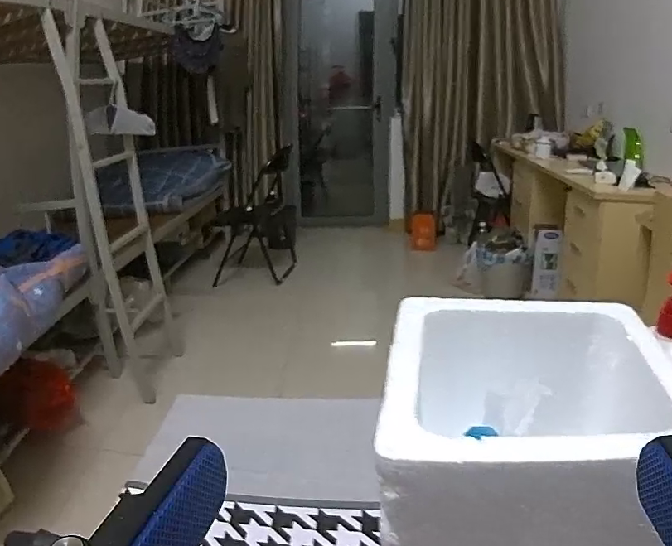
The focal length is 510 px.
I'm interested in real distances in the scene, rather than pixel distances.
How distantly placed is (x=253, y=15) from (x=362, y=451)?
11.973ft

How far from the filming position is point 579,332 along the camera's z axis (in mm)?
336

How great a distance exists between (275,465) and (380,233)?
136.88 inches

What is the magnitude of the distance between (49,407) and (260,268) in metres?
1.829

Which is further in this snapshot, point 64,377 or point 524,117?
point 524,117

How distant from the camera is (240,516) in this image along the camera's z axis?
377mm

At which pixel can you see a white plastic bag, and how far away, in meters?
[517, 408], 0.358 meters

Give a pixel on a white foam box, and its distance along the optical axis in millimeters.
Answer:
(533,471), 198 millimeters

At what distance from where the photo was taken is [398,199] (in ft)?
12.828

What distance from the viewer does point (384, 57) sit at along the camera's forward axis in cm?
361.2

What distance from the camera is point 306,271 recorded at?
122.68 inches

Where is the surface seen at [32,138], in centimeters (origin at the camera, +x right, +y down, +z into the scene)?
(-187.9, -80.8, 263.8)

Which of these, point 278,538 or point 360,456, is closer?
point 278,538

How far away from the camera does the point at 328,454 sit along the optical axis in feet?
1.467

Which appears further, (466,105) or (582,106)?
(466,105)

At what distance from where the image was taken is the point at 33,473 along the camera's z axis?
1.413m

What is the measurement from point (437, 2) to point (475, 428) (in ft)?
12.045

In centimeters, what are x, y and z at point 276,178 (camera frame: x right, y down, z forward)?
(-41.9, -64.2, 345.2)

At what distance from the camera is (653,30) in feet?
6.504
